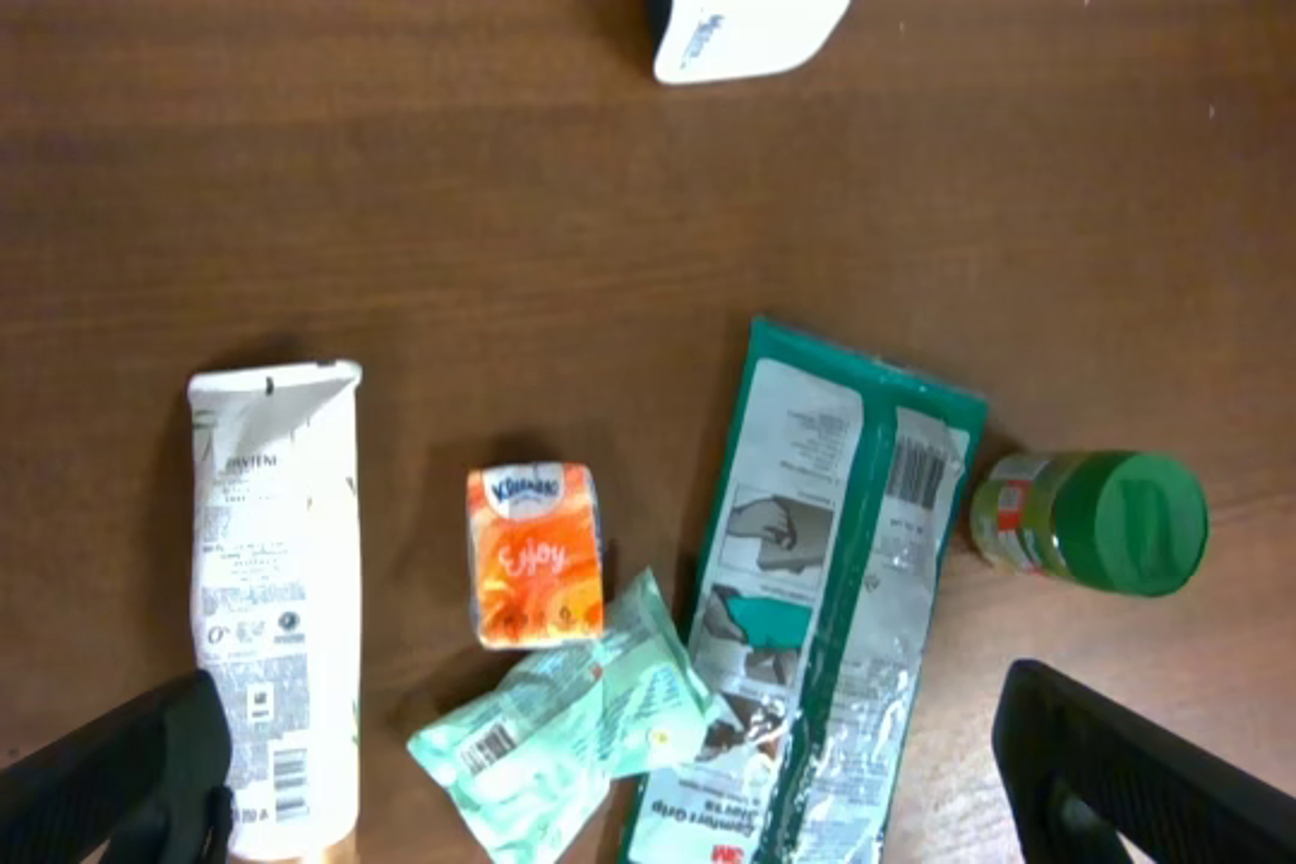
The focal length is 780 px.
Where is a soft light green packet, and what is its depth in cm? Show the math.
Location: (596, 716)
Edge pixels: (462, 813), (685, 655)
Apparent span = sqrt((685 - 462)**2 + (813 - 655)**2) = 273 px
Real span ~ 11.7 cm
Distance from the camera = focal length * real span / apparent span = 780 * 11.7 / 273 = 33.4 cm
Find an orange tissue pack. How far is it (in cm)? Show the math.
Location: (531, 502)
Edge pixels: (530, 464), (541, 646)
Apparent span = sqrt((541 - 530)**2 + (646 - 464)**2) = 182 px
Real span ~ 7.6 cm
Distance from the camera = focal length * real span / apparent span = 780 * 7.6 / 182 = 32.6 cm
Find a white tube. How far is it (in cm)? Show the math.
Location: (274, 418)
Edge pixels: (193, 609), (358, 609)
Apparent span = 358 - 193 = 165 px
Real span ~ 6.0 cm
Distance from the camera = focal length * real span / apparent span = 780 * 6.0 / 165 = 28.4 cm
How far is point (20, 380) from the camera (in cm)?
31.2
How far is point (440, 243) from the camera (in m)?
0.36
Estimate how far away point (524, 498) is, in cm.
33.4
